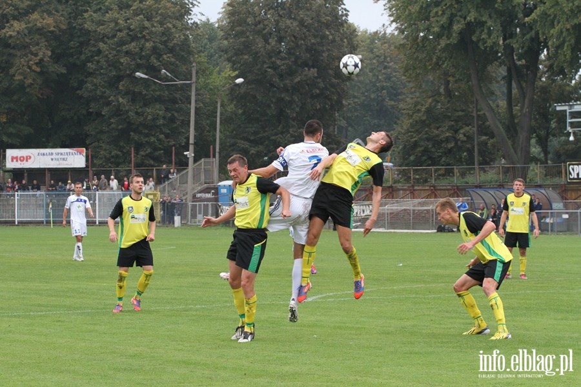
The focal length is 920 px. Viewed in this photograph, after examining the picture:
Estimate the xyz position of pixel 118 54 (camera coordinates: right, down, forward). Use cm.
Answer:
(-1346, -1088, 7206)

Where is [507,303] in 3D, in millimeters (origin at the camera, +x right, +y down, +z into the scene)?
(3770, 1916, 16031)

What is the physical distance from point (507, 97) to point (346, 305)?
5578 cm

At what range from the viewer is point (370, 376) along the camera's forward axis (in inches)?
361

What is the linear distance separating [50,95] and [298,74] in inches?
794

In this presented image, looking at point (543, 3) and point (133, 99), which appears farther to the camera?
point (133, 99)

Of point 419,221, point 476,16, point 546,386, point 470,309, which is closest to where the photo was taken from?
point 546,386

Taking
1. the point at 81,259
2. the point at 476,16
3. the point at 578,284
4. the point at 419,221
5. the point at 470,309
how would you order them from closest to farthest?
1. the point at 470,309
2. the point at 578,284
3. the point at 81,259
4. the point at 419,221
5. the point at 476,16

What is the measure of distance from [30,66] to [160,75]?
33.0ft

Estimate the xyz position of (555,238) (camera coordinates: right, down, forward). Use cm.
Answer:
(1195, 205, 4153)

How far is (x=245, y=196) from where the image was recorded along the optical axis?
1172 centimetres

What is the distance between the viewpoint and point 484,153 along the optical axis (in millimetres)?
76188

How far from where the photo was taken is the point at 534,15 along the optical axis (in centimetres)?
5575

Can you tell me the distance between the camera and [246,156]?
7694cm

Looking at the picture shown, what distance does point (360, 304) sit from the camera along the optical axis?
1577 cm

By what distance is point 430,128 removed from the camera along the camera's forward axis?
241 feet

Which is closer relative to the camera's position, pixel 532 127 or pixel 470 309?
pixel 470 309

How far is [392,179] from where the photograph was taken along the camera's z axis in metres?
61.7

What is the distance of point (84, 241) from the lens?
3903 cm

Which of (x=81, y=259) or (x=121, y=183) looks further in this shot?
(x=121, y=183)

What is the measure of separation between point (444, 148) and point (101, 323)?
61.7 meters

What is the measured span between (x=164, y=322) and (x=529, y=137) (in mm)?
54929

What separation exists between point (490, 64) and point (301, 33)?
1715 cm
